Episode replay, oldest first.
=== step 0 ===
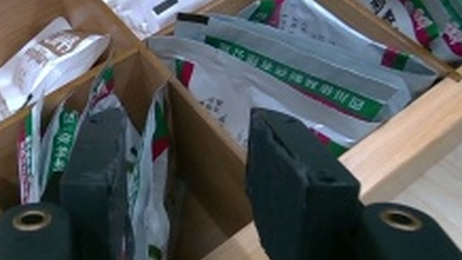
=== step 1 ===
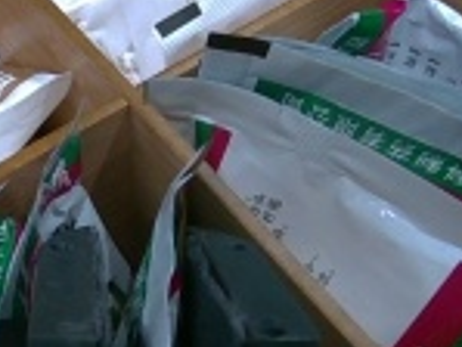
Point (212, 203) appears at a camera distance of 9.9 cm.
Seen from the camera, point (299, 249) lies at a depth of 13.1 cm.
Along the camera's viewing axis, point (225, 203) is 9.4 cm out.
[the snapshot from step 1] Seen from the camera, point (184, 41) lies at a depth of 13.3 cm.
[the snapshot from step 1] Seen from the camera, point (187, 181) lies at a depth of 10.9 cm.
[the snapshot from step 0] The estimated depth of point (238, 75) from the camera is 15.2 cm.
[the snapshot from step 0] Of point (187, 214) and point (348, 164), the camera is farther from point (187, 214).
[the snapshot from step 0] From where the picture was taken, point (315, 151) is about 8.4 cm away.
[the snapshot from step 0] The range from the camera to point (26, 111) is 13.4 cm.
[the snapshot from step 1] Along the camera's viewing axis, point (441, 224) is 11.6 cm out.
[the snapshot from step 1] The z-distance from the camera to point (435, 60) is 14.1 cm.
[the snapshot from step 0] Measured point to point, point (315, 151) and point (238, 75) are 7.3 cm apart.
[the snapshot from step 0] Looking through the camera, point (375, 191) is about 14.5 cm away.
